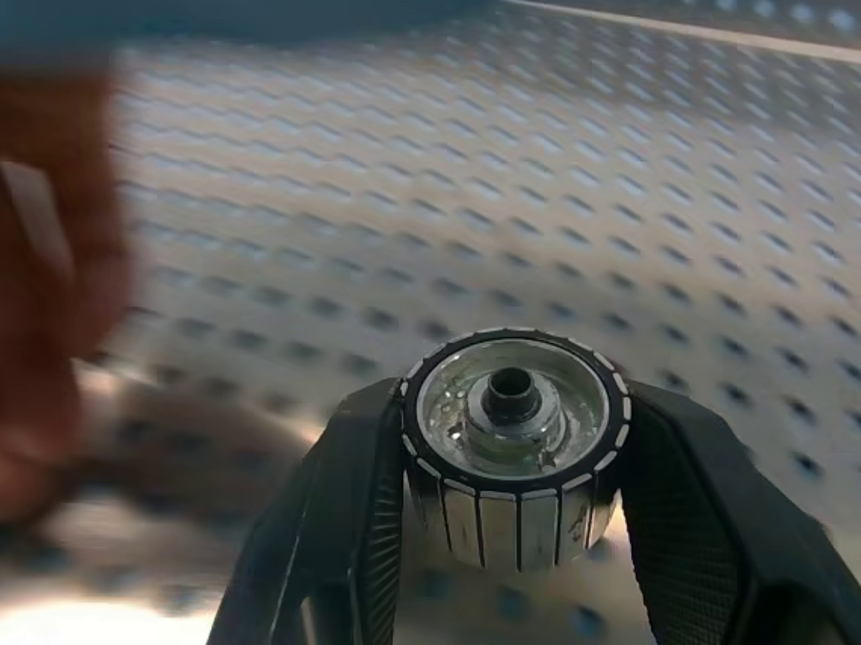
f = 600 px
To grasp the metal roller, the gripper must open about 0.03m.
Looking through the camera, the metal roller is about 0.09m away.
